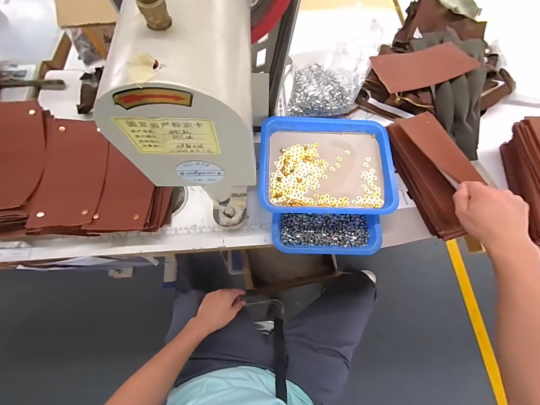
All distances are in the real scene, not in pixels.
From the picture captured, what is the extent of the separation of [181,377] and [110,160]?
1.608 feet

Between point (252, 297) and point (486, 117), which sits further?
point (252, 297)

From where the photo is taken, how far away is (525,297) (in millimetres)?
302

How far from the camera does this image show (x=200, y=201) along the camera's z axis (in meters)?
0.504

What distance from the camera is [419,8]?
2.067ft

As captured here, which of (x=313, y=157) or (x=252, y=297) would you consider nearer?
(x=313, y=157)

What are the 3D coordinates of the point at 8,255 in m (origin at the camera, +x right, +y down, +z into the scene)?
(-0.519, 0.104, 0.460)

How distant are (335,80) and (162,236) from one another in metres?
0.539

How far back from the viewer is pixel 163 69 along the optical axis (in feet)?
0.495

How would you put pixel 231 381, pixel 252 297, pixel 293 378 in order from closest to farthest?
pixel 231 381 < pixel 293 378 < pixel 252 297

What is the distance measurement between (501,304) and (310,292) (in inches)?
32.92

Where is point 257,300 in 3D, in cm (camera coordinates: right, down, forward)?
(-5.7, 44.4, 105.2)

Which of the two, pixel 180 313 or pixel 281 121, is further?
pixel 180 313

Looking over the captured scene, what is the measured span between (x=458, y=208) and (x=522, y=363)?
22.5 centimetres

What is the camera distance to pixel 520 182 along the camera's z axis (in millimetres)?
478

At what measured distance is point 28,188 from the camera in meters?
0.454

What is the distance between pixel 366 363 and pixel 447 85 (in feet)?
3.840

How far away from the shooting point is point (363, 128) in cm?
52.5

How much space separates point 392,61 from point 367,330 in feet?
3.790

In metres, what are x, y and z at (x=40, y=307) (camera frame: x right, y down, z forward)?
(-1.266, 0.579, 1.281)

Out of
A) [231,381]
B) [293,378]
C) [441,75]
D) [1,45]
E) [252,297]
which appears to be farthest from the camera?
[252,297]

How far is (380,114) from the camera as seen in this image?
592mm

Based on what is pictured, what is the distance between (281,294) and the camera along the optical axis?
1.113 m
